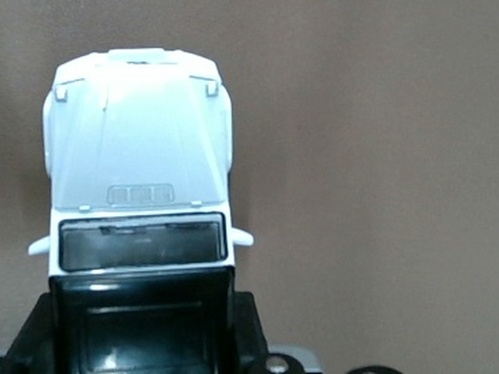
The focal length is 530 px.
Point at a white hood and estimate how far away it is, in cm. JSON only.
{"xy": [139, 154], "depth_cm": 12.8}
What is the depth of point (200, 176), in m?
0.131
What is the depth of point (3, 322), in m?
0.172
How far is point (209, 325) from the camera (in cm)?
12.7
